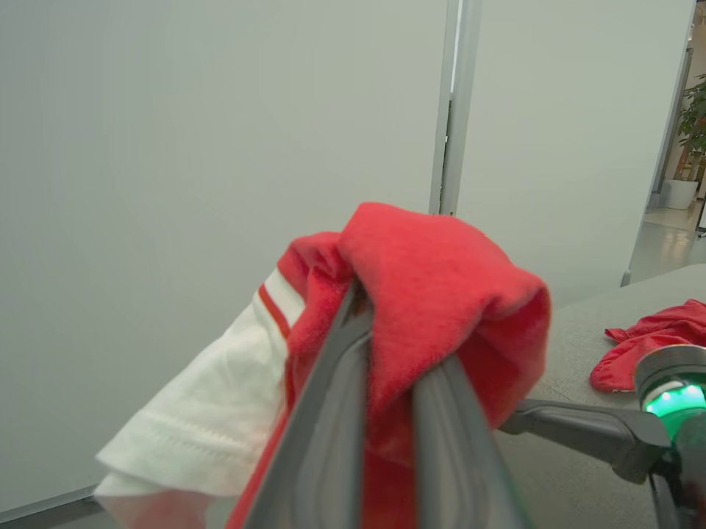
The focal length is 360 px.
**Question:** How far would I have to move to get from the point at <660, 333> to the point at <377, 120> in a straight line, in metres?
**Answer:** 0.546 m

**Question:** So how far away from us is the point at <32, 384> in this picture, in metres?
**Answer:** 0.518 m

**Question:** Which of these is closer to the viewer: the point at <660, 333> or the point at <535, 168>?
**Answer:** the point at <660, 333>

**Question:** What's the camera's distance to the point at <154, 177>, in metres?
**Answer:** 0.506 m

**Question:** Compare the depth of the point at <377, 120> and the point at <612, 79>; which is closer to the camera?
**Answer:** the point at <377, 120>

